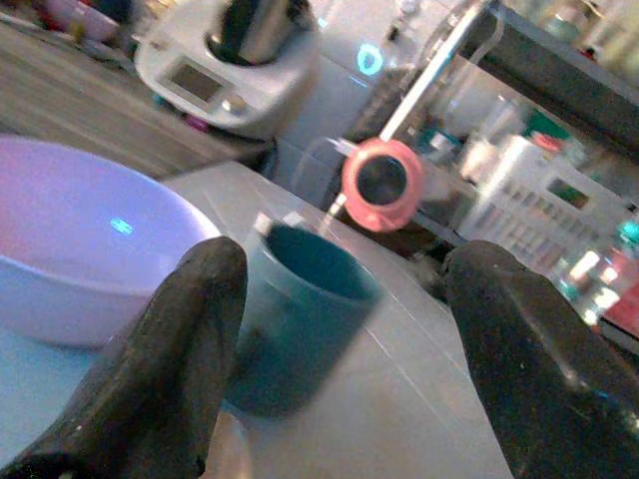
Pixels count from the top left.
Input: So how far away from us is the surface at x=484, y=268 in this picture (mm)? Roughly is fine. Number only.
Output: 81
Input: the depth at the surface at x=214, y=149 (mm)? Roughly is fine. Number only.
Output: 681
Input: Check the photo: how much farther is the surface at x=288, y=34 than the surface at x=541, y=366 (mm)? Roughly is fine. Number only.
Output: 773
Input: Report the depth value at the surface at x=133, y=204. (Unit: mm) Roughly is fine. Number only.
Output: 257
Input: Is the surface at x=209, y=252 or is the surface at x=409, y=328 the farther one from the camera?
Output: surface at x=409, y=328
